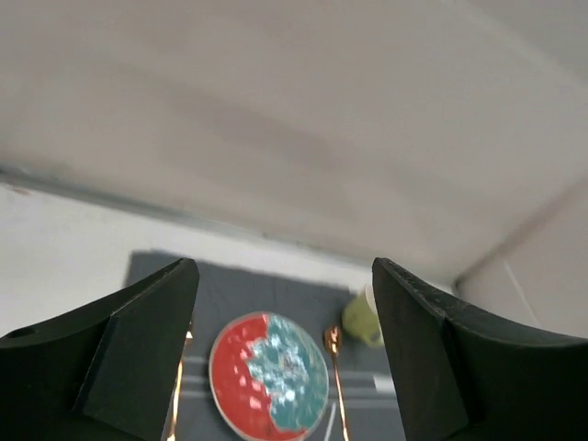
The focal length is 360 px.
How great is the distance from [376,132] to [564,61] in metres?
0.324

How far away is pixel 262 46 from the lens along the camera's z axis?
0.528 metres

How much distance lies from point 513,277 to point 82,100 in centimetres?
102.5

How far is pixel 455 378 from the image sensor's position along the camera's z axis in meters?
0.074

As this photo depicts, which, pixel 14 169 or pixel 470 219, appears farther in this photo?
pixel 470 219

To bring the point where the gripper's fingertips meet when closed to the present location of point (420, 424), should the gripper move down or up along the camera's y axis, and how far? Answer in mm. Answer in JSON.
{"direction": "down", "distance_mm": 37}

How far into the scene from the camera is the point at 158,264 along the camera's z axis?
66.0 centimetres

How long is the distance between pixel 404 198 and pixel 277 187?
28.6 centimetres

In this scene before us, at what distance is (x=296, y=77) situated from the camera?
0.569 meters

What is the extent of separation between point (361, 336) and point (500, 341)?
27.58 inches

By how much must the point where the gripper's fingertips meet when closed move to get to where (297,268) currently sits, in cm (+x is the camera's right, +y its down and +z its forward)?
(0.7, 8.0, 66.2)

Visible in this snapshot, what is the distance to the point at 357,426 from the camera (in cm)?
62.8

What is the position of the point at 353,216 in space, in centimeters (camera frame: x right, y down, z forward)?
(13.0, -2.2, 82.7)

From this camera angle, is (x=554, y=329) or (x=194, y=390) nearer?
(x=194, y=390)

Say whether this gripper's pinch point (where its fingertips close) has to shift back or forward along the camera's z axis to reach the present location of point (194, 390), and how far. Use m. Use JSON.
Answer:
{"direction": "forward", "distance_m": 0.394}

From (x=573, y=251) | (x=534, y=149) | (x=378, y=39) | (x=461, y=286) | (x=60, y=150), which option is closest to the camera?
(x=378, y=39)

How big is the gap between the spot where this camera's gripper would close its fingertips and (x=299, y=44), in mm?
476

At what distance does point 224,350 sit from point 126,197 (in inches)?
14.34

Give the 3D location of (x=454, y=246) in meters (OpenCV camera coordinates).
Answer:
(0.419, 0.056, 0.952)

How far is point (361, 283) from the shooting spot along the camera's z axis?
878mm

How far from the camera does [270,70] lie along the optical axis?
0.556 meters

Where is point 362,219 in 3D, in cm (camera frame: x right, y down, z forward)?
(15.3, -1.5, 83.6)

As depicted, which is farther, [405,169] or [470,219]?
[470,219]

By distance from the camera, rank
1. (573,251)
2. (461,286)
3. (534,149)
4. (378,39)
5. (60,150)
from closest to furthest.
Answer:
(378,39) < (60,150) < (534,149) < (573,251) < (461,286)

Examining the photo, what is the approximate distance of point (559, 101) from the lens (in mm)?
651

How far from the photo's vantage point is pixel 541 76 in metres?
0.610

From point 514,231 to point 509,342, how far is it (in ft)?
3.323
